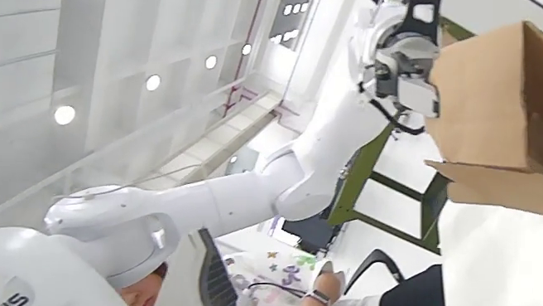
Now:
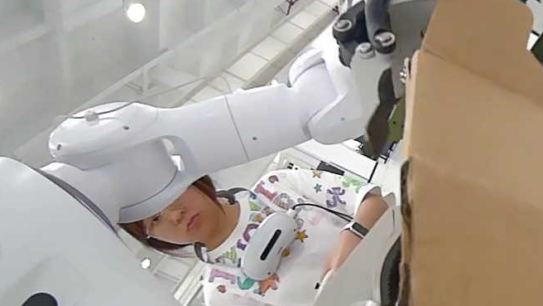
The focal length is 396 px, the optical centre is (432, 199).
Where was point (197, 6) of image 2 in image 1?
[130, 109]
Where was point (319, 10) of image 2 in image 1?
[256, 113]
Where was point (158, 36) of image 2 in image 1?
[85, 138]
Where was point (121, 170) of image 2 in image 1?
[112, 241]
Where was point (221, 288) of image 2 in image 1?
out of view
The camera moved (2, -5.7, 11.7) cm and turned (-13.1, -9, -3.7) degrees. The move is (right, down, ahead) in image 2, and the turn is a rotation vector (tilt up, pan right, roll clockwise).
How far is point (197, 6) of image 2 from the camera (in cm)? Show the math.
Match in image 1: (130, 109)
Lens distortion: too large to triangulate
Depth ≈ 498.1 cm
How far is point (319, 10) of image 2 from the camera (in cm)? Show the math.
Match in image 1: (256, 113)
Lens distortion: small
With the camera's turn undone = (256, 113) rotated by (13.1, 9, 3.7) degrees = (324, 9)
Shift in x = 324 − 319 = 5 px, too small to triangulate
Depth ≈ 636.5 cm
